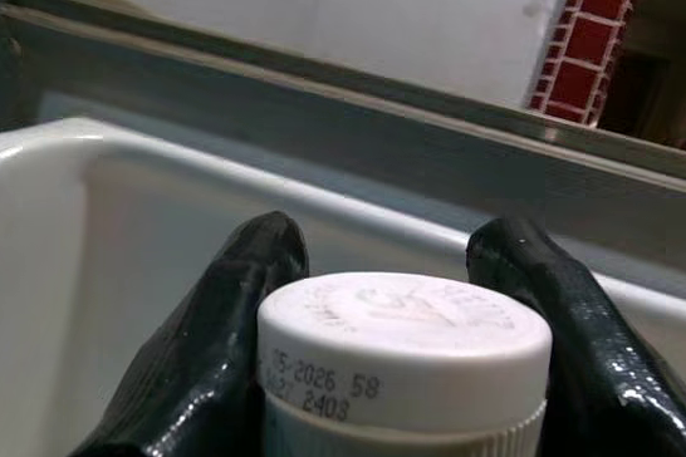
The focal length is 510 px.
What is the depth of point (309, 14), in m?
0.61
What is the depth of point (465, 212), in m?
0.18
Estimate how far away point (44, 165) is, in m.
0.17
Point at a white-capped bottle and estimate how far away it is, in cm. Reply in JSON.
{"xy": [403, 388], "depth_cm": 5.3}
